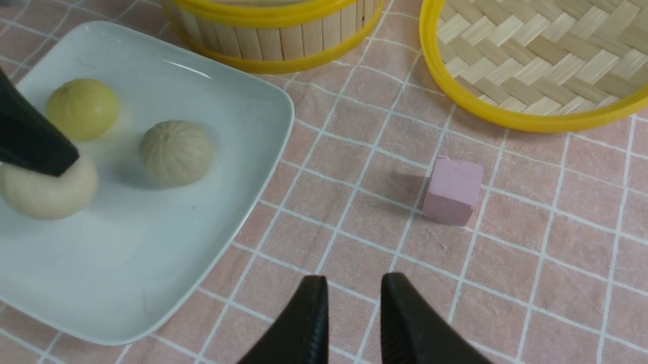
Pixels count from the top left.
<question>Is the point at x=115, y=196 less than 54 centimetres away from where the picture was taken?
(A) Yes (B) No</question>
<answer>(A) Yes</answer>
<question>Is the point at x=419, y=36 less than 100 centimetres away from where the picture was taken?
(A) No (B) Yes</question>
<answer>(B) Yes</answer>
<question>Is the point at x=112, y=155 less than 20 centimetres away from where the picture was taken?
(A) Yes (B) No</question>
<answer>(B) No</answer>
